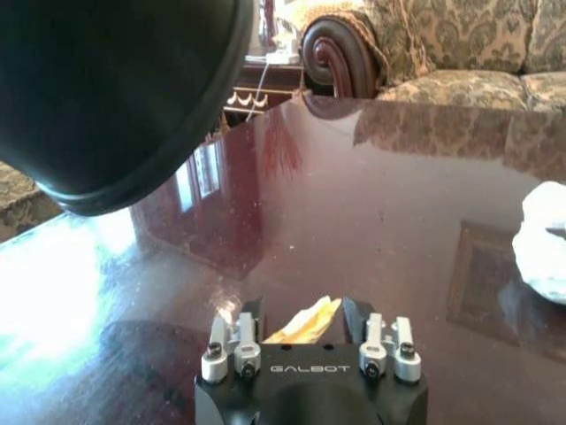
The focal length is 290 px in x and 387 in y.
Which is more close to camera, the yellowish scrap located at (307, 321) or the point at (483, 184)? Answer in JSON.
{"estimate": "yellowish scrap located at (307, 321)"}

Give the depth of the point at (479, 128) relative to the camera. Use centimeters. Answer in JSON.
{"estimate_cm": 54.6}

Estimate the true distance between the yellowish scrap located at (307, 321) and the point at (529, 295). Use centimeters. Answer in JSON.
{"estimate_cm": 19.1}

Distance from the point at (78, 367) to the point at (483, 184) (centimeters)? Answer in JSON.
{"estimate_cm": 47.1}

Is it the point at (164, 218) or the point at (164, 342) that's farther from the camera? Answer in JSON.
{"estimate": "point at (164, 218)"}

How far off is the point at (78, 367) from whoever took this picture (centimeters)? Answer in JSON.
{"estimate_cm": 22.0}

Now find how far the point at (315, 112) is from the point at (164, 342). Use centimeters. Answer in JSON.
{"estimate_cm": 55.7}

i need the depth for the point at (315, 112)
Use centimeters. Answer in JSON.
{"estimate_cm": 69.3}

